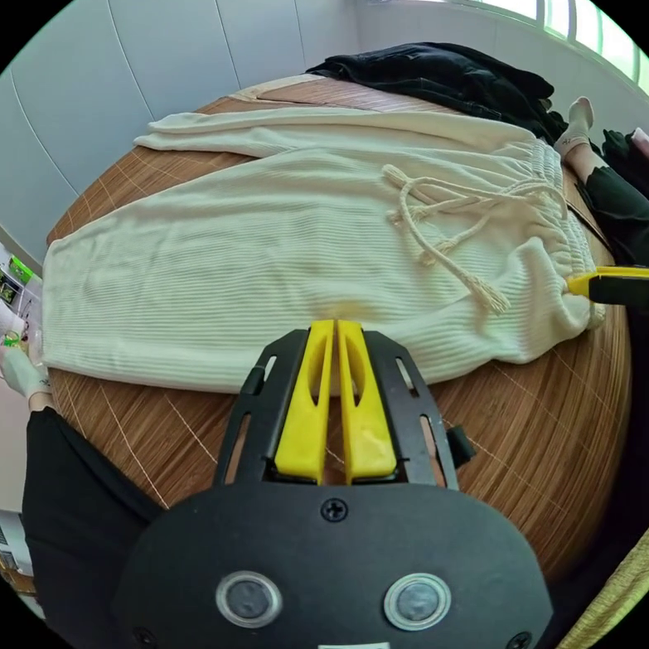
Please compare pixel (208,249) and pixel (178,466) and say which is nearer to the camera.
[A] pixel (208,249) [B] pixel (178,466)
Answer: B
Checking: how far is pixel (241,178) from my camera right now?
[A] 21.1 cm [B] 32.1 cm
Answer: B
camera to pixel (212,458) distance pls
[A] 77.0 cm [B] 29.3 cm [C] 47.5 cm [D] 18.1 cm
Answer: D
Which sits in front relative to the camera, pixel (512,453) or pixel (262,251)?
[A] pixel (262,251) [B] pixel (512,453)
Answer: B
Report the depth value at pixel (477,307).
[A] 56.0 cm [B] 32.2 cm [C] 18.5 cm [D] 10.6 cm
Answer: C
